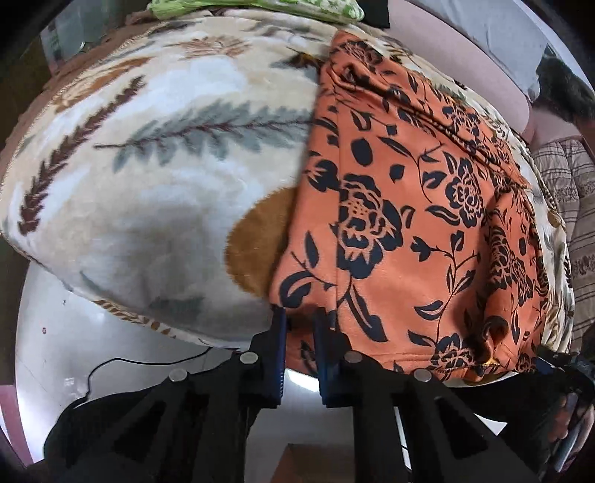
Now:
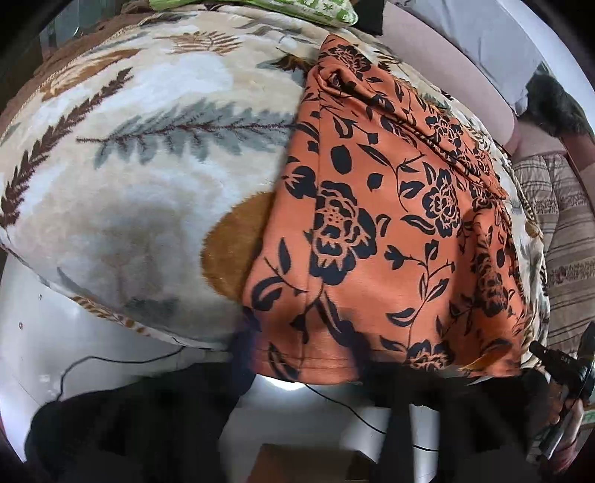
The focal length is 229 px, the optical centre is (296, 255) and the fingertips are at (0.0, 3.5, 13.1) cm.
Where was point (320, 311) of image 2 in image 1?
[351, 306]
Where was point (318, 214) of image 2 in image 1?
[343, 207]
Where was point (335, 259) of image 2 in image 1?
[362, 252]
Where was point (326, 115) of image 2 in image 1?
[343, 109]
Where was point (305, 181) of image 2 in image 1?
[328, 174]
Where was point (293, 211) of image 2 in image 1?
[318, 204]
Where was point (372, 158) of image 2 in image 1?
[393, 149]
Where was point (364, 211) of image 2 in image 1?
[388, 203]
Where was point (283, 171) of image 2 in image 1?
[305, 165]
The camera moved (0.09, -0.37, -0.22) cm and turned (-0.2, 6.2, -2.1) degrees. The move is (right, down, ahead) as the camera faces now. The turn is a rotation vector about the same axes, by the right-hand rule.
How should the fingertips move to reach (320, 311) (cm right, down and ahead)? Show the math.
Same point in image 1: (351, 306)
Lens distortion: small
Without the rotation = (351, 306) rotated by (0.2, -6.2, 2.1) degrees = (323, 306)
Shift in y = 306 - 311 = -5 px, too small to triangulate
Depth by eye ~ 13.4 cm
Right of the camera ~ 1.5 cm
Down from the camera ~ 3.4 cm
From the fingertips = (right, down, depth) - fingertips = (1.5, 3.4, 13.4) - (0.0, 3.5, 13.1) = (1.5, -0.1, 0.3) cm
Between the fingers? yes
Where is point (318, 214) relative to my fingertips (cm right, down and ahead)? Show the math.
Same point in image 1: (343, 207)
Lens distortion: small
Without the rotation = (343, 207) rotated by (0.2, -6.2, 2.1) degrees = (319, 208)
Shift in y = 208 - 214 = -6 px, too small to triangulate
Depth by eye ~ 14.2 cm
Right of the camera = (x - centre x) * depth / focal length = (318 - 296) * 14.2 / 229 = 1.4 cm
Down from the camera = (y - centre y) * depth / focal length = (214 - 255) * 14.2 / 229 = -2.5 cm
From the fingertips = (right, down, depth) - fingertips = (1.4, -2.5, 14.2) - (0.0, 3.5, 13.1) = (1.4, -6.0, 1.1) cm
Between the fingers? no
